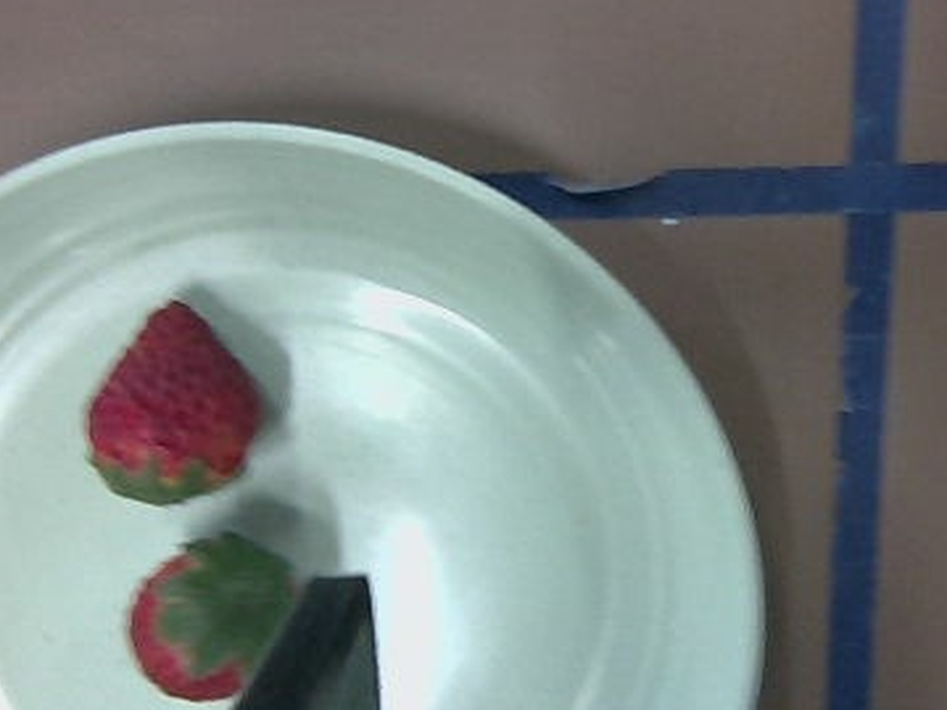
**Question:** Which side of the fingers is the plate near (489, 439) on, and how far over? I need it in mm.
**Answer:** left 47 millimetres

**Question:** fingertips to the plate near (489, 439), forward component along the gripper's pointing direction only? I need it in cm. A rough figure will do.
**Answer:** 9 centimetres

